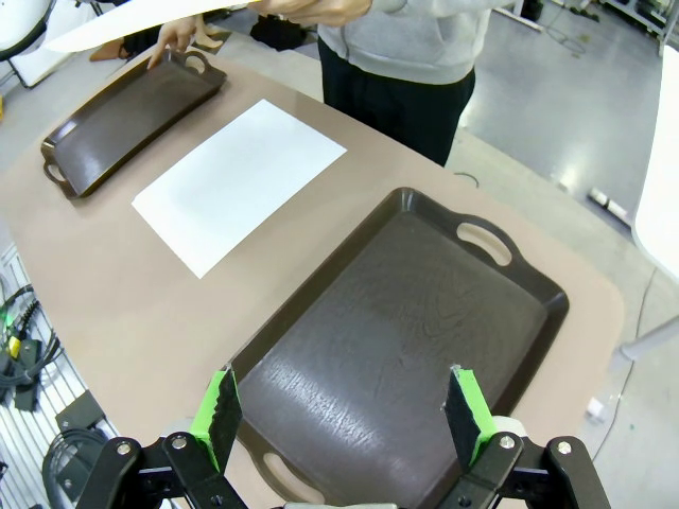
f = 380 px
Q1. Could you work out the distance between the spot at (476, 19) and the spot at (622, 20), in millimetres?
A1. 4280mm.

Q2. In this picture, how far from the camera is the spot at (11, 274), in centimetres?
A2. 66.8cm.

